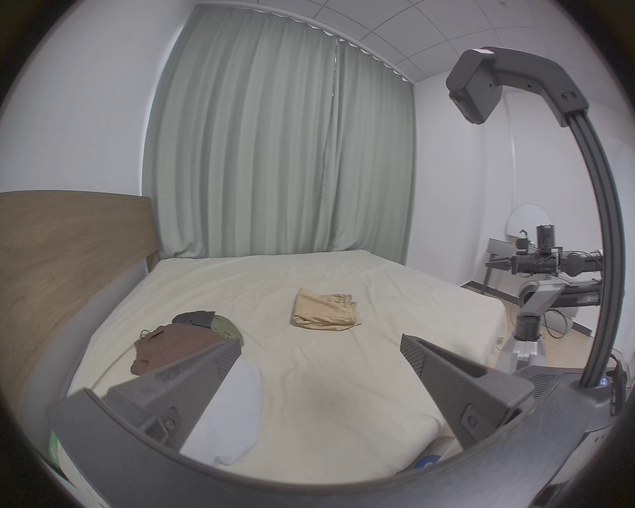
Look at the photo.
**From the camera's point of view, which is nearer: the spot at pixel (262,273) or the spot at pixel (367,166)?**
the spot at pixel (262,273)

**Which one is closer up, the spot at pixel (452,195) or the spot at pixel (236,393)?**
the spot at pixel (236,393)

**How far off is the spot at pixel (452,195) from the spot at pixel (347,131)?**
roughly 140.6 centimeters

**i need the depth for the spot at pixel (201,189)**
roughly 110.4 centimeters

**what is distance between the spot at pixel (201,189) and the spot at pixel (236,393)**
roughly 133.9 centimeters

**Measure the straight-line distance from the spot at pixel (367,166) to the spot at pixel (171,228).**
roughly 187.8 centimeters

